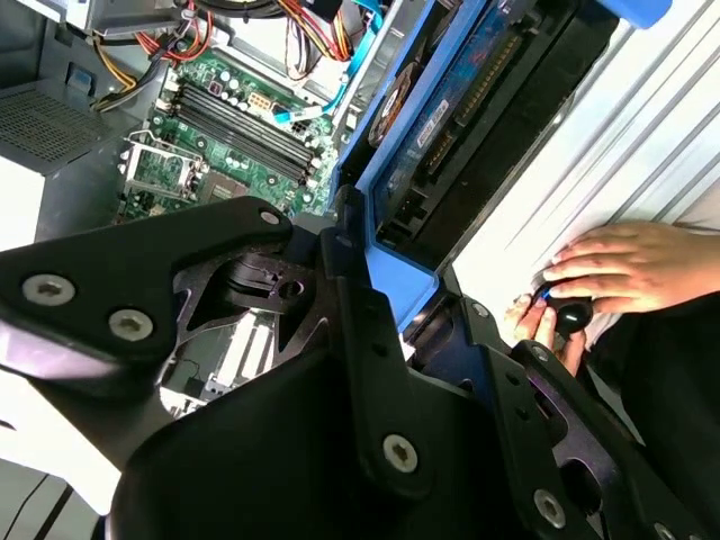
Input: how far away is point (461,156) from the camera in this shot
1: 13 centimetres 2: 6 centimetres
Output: 1
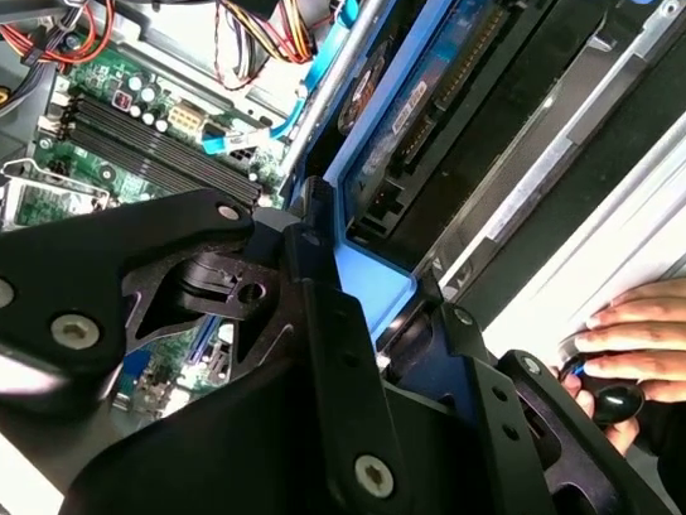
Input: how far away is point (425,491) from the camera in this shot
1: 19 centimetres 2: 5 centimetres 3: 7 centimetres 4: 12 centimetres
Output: 3
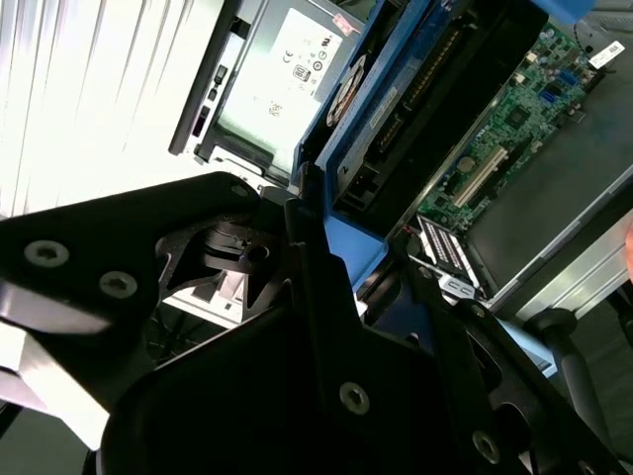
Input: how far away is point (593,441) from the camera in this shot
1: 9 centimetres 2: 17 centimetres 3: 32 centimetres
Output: 1
